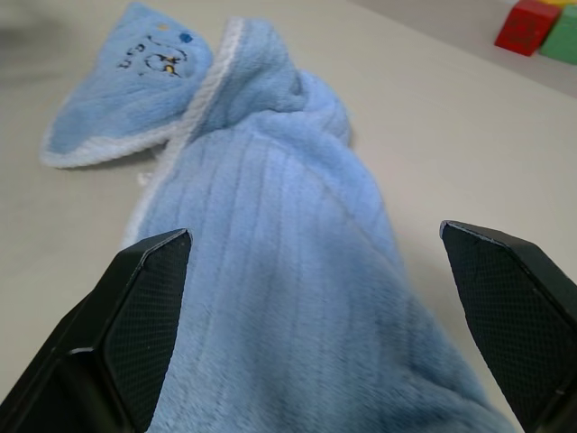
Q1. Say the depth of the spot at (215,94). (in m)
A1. 0.207 metres

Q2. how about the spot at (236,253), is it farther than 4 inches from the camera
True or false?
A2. True

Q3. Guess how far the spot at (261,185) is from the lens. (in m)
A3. 0.192 metres

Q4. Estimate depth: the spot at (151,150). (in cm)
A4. 21.9 centimetres

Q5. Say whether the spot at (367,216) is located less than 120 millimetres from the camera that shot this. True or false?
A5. False

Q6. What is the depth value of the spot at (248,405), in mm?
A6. 128 millimetres

